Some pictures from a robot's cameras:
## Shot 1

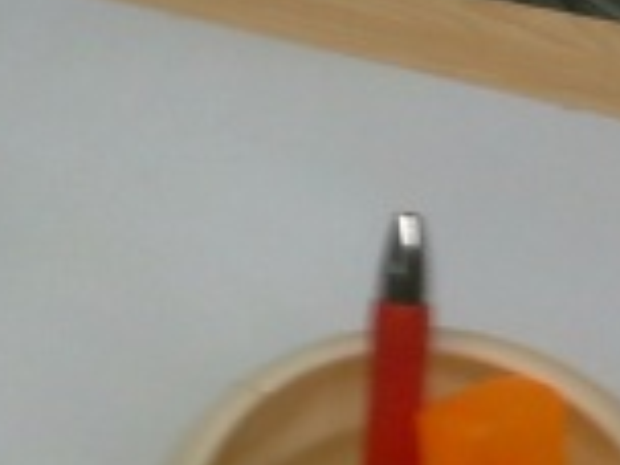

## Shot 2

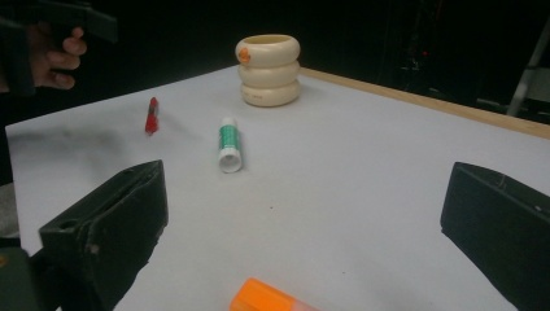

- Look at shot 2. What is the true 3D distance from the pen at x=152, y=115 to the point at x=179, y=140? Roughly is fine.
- 9 centimeters
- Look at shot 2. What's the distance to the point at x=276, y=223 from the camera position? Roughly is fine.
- 25 centimeters
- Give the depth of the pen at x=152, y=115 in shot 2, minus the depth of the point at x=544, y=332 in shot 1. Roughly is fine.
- 14 centimeters
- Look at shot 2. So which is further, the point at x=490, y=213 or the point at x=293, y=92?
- The point at x=293, y=92
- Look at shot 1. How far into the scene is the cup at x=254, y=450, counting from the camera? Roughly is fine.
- 18 centimeters
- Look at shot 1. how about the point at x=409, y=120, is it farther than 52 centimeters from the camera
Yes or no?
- No
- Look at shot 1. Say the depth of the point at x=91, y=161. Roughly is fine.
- 37 centimeters
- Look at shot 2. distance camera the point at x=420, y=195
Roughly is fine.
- 27 centimeters
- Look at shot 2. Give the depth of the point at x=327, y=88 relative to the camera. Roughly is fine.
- 53 centimeters
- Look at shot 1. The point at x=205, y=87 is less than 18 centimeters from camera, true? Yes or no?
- No
